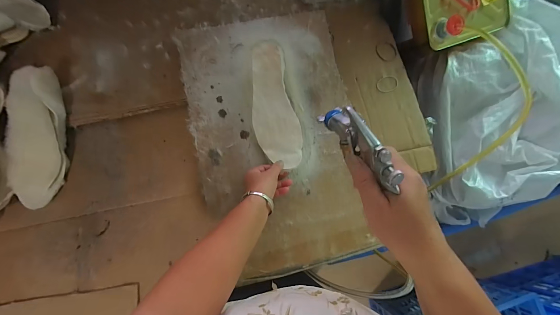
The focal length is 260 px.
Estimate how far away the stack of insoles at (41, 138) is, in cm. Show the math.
Edge pixels: (31, 65), (39, 208)
True size ≈ 28.7 cm
Size in the image = sqrt((39 - 31)^2 + (208 - 65)^2) = 143 px
Distance = focal length * true size / size in the image = 260 * 28.7 / 143 = 52.2 cm
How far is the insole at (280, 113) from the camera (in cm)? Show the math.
Edge pixels: (257, 43), (287, 169)
True size ≈ 28.0 cm
Size in the image = sqrt((287 - 257)^2 + (169 - 43)^2) = 130 px
Distance = focal length * true size / size in the image = 260 * 28.0 / 130 = 56.0 cm
